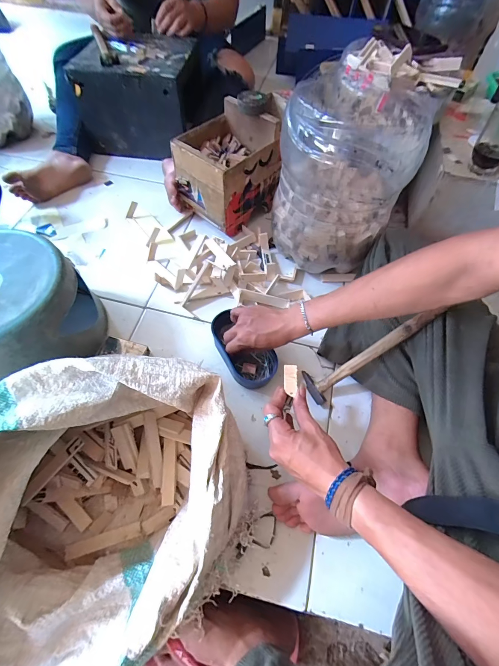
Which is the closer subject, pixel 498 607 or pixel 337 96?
pixel 498 607

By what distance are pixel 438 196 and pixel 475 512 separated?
0.562 m

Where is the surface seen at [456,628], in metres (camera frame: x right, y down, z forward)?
(0.158, 0.226, 0.237)

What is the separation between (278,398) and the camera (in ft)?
1.410

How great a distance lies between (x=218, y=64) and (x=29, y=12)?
1.103 meters

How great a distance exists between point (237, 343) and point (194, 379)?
141 mm

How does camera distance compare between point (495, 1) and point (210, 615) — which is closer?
point (210, 615)

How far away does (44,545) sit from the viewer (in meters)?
0.441

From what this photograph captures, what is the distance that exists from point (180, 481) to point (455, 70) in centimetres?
88.8

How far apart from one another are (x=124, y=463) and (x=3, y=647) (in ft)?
0.733

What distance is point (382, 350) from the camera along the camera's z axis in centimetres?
50.8

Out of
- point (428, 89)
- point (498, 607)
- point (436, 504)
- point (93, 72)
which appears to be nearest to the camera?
point (498, 607)

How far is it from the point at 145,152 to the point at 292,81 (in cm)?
69.9

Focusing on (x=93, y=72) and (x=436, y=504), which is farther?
(x=93, y=72)

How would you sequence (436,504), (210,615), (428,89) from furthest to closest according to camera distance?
(428,89) → (210,615) → (436,504)

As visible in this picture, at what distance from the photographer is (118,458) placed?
461mm

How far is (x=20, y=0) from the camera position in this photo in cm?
130.2

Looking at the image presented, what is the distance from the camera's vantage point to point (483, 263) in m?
0.325

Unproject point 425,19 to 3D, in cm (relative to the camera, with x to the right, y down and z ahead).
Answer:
(50.2, -89.1, 88.1)

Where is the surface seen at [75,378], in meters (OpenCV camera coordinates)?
(-0.215, 0.056, 0.383)

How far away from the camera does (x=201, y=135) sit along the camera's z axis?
26.59 inches

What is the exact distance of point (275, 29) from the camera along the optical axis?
1.281 meters

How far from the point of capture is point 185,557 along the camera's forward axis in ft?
1.162
